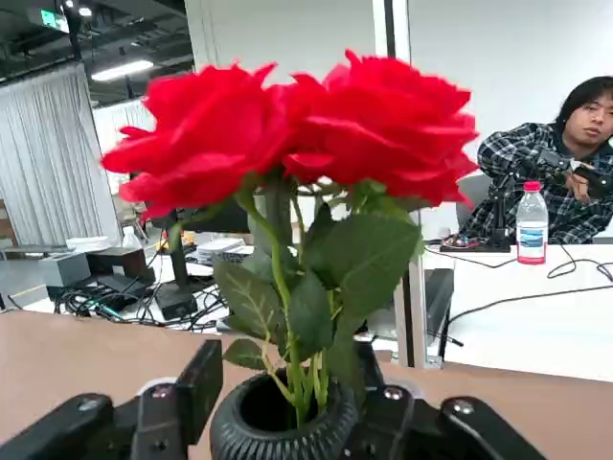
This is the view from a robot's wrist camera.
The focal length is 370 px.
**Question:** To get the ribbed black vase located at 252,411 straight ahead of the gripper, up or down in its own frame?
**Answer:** Shift down.

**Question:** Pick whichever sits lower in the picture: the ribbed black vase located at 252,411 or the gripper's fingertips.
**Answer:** The ribbed black vase located at 252,411 is lower in the picture.

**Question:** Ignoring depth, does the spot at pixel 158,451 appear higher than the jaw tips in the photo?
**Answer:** No.

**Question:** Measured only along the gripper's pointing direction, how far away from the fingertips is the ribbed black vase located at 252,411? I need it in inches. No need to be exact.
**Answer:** That'd be 4 in.

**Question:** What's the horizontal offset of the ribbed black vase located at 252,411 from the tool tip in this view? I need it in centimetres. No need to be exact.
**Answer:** Close to 3 cm left.

